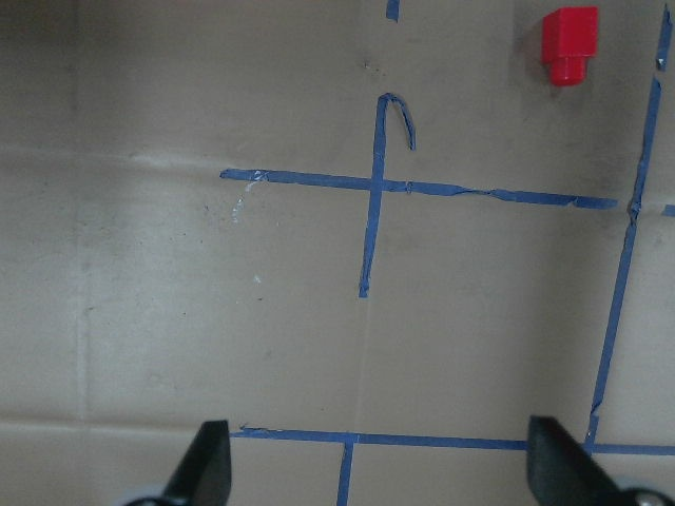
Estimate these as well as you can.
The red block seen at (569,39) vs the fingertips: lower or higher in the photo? Higher
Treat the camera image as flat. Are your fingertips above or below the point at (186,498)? Above
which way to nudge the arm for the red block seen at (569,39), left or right Right
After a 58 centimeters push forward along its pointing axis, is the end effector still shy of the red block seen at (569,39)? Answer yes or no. No
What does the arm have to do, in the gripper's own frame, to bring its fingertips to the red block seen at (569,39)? 16.7 centimeters right; 20.0 centimeters up; 24.8 centimeters forward
